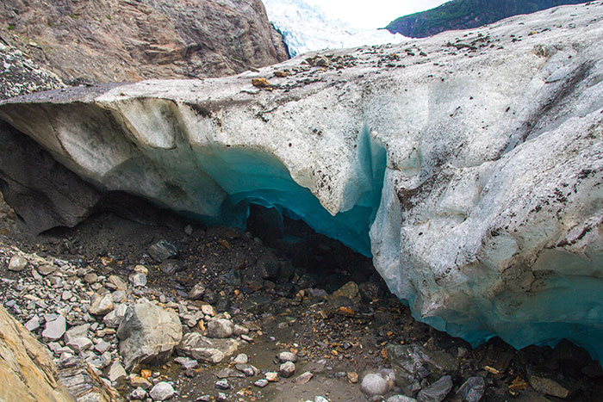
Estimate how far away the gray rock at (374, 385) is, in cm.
277.3
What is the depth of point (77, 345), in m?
2.947
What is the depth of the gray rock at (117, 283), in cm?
378.3
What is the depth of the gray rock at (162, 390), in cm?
263.9
